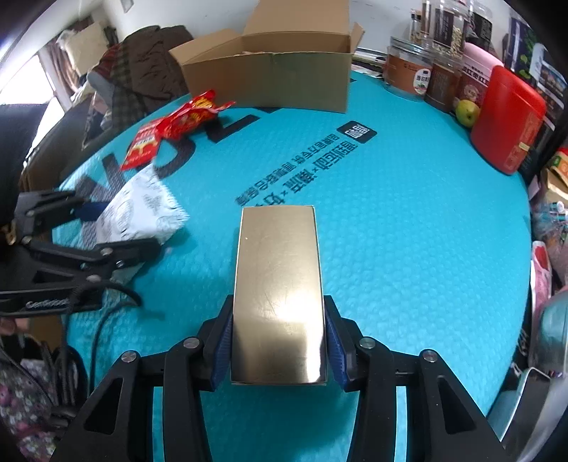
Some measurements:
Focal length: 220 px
(1) Give a pixel on a gold box, and its distance along the optical axis in centimeters.
Solution: (279, 284), 10.1 cm
(2) Where along the depth axis is point (296, 395), counting from the camera?
Solution: The depth is 10.8 cm.
